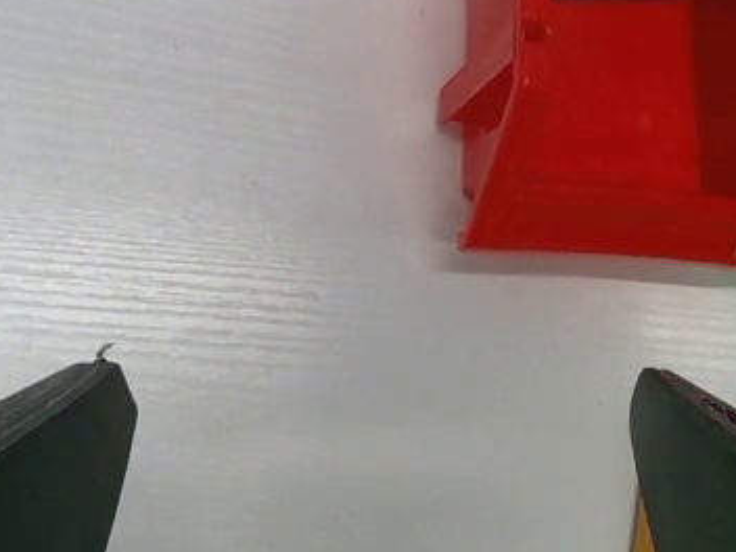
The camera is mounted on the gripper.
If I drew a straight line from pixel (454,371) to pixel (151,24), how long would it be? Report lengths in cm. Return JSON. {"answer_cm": 15.8}
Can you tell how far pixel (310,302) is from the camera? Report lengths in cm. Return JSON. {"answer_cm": 31.0}
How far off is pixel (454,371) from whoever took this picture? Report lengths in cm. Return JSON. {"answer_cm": 32.0}
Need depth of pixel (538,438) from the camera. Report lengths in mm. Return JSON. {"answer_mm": 324}
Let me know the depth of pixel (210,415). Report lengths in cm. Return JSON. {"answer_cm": 29.7}
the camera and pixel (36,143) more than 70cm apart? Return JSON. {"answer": false}
